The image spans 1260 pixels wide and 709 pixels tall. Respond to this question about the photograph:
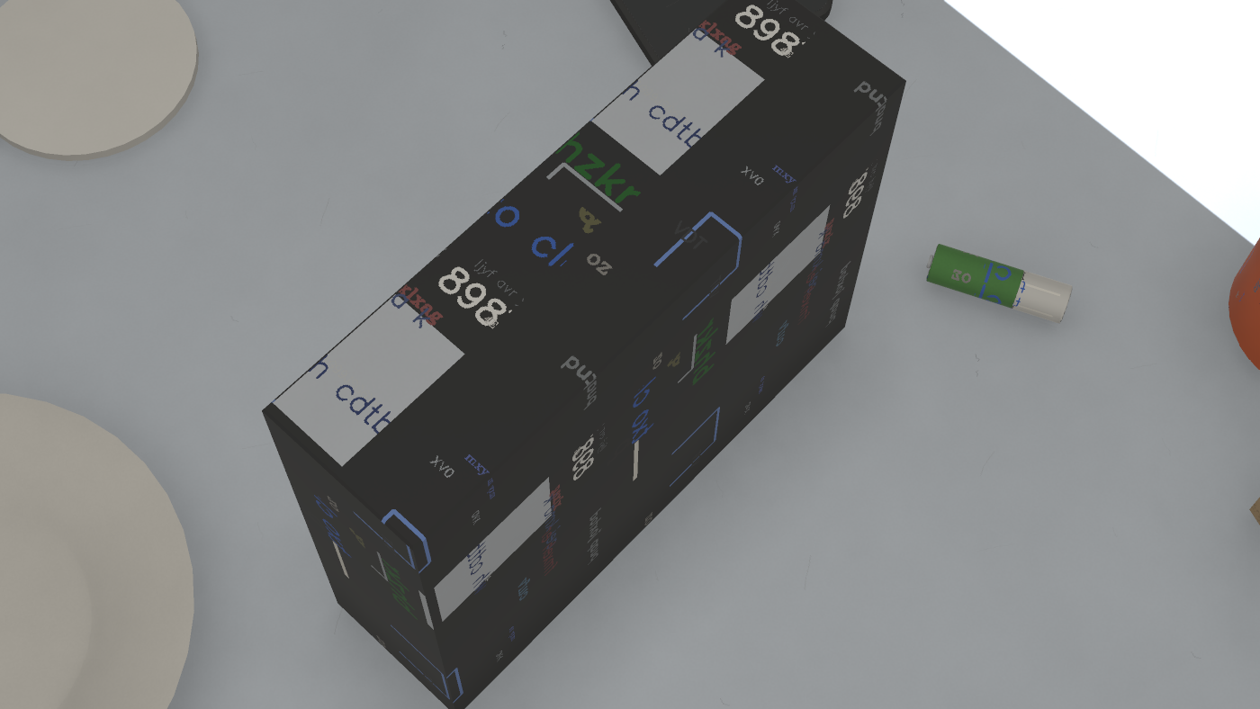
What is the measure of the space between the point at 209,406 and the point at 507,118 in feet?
0.516

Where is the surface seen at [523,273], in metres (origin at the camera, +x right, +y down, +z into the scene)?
(-0.029, -0.022, 0.498)

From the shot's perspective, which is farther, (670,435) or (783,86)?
(670,435)

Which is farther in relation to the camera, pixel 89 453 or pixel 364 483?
pixel 89 453

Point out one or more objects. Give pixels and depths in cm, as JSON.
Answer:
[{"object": "battery", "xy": [998, 283], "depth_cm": 65.9}]

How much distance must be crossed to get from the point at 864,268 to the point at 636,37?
12.9 cm

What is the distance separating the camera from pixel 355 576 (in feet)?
1.811

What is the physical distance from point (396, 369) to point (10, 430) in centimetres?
20.9

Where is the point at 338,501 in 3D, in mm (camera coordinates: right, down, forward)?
(-77, 39, 489)

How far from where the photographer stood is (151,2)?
2.366 feet

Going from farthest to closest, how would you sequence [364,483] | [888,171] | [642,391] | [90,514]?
[888,171] > [90,514] > [642,391] > [364,483]

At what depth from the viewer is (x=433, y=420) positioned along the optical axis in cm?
47.8

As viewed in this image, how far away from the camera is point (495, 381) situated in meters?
0.483

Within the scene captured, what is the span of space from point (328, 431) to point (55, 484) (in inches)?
7.44

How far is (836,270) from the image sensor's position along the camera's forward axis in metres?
0.604

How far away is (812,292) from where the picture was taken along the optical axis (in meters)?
0.599

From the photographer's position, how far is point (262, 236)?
26.75 inches

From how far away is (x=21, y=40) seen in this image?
0.712 m
